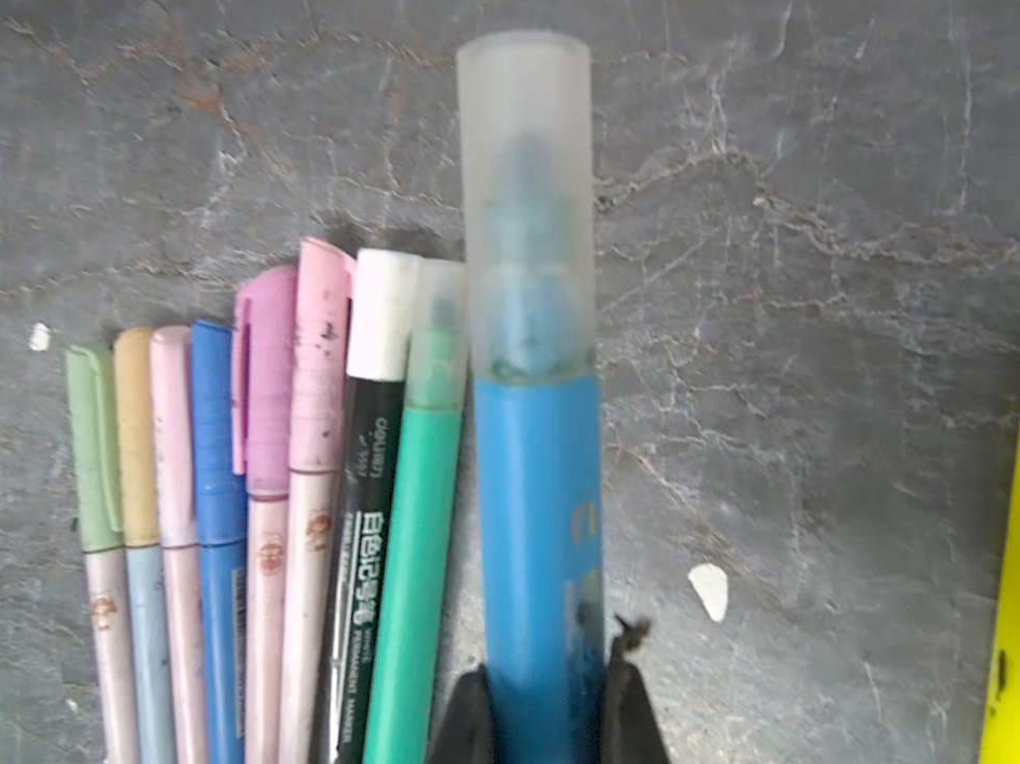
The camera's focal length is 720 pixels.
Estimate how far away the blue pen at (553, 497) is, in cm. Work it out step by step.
Physical span: about 1.4 cm
Opposite edges: (480, 500), (600, 496)
Apparent span = sqrt((600 - 480)^2 + (500 - 496)^2) = 120 px
Distance from the camera = focal length * physical span / apparent span = 720 * 1.4 / 120 = 8.4 cm
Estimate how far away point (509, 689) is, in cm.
8.2
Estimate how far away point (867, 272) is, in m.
0.161
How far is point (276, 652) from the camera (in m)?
0.192
